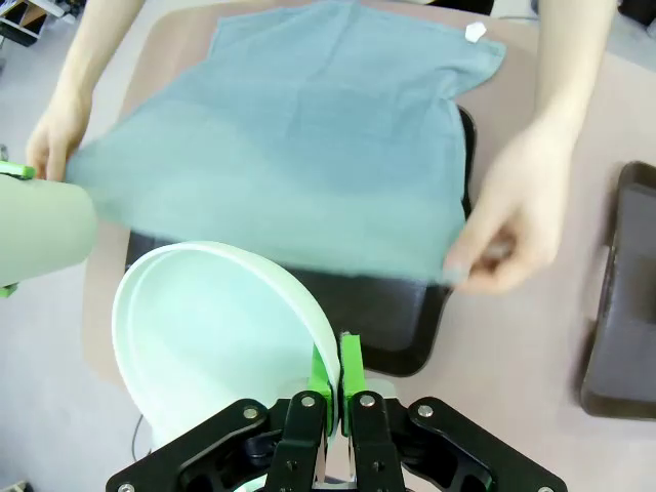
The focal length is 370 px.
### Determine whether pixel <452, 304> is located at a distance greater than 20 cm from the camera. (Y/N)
Y.

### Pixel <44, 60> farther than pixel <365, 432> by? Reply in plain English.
My estimate is 167.8 cm.

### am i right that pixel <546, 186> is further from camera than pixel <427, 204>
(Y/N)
N.

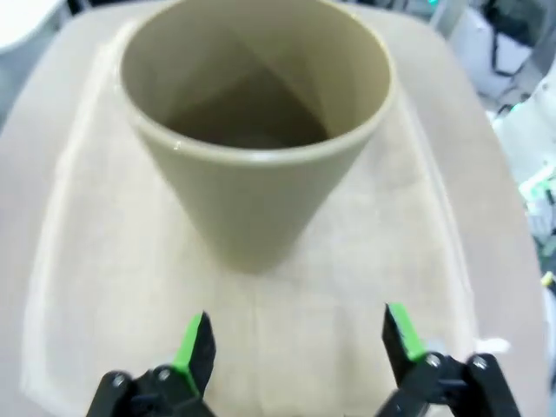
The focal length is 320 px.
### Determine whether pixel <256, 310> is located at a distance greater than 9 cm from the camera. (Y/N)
Y.

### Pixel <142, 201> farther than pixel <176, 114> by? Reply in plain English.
My estimate is 10.5 cm.

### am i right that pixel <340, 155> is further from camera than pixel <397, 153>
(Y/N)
N.

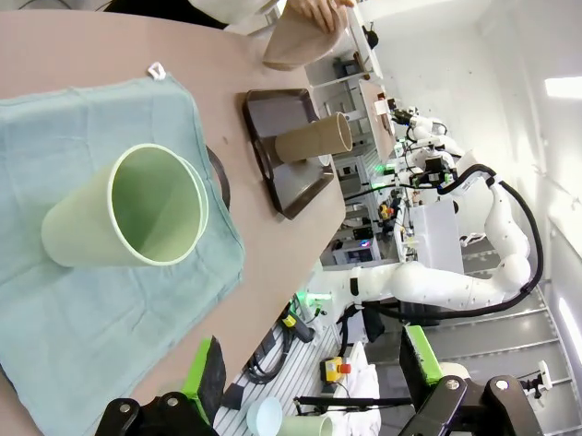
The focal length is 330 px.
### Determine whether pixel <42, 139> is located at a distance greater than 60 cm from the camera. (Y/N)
N.

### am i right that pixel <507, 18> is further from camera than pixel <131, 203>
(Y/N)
Y.

